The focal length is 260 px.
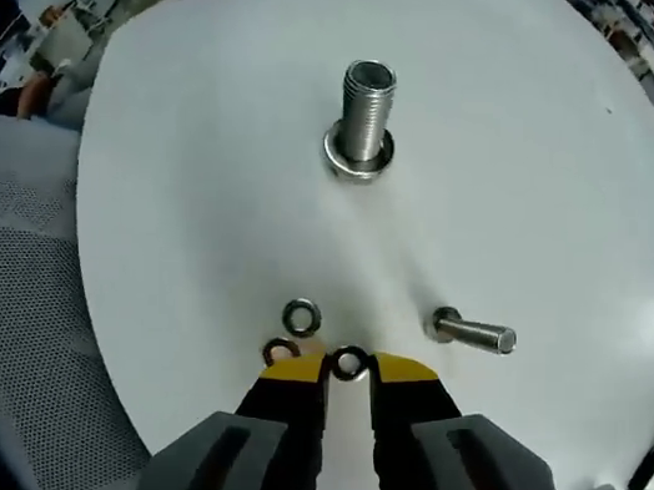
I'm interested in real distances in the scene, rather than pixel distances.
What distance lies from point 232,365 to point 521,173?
0.713 feet

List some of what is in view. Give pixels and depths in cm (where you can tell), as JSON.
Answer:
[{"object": "smaller bolt", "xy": [473, 333], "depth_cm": 8.5}, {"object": "large threaded stud", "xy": [366, 112], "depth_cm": 9.1}, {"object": "white table", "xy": [568, 191]}]

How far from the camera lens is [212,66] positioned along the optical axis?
16.5 cm

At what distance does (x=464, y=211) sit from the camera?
0.137m

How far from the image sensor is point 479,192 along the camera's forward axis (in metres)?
0.139

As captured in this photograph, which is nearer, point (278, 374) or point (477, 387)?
point (278, 374)

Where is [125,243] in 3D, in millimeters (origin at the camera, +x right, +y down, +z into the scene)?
(-135, 0, 139)

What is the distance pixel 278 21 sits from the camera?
175 mm

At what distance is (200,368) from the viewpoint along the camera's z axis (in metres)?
0.124

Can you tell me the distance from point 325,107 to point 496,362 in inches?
7.44

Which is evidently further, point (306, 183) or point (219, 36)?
point (219, 36)

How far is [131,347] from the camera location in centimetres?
12.6

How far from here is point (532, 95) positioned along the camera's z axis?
0.512ft

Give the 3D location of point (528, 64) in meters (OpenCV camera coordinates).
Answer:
(0.211, -0.191, 0.165)

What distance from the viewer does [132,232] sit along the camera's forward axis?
140 millimetres

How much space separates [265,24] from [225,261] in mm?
216

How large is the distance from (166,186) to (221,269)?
70 millimetres

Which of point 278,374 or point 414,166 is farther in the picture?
point 414,166
